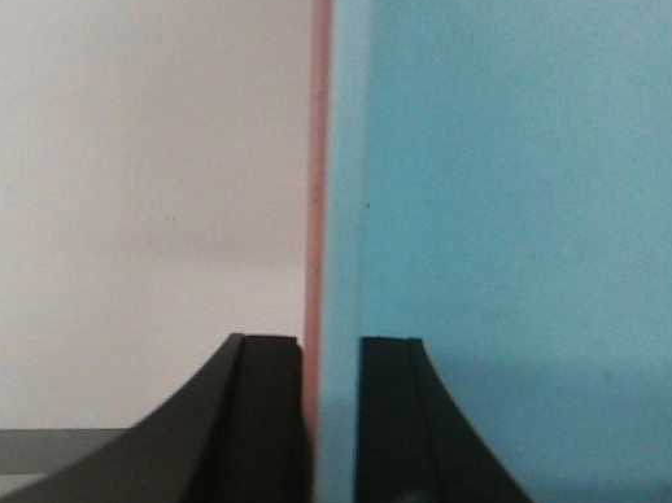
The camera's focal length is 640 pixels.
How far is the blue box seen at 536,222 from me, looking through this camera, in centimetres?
The depth is 17.6cm.

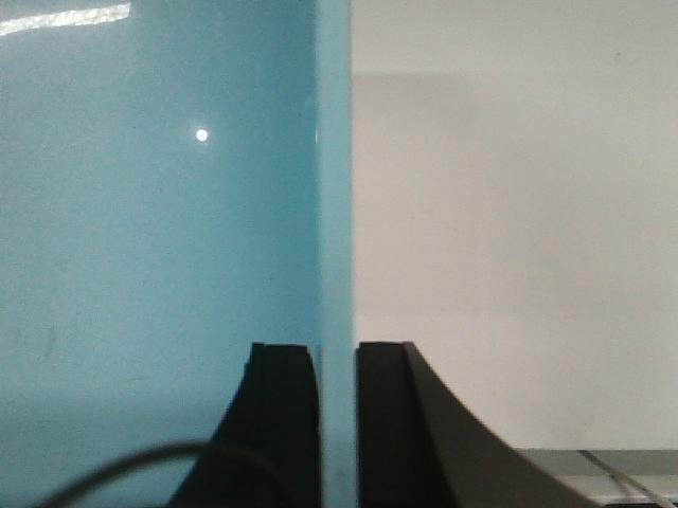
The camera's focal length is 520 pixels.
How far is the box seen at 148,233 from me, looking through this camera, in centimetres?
The depth is 20.2cm.

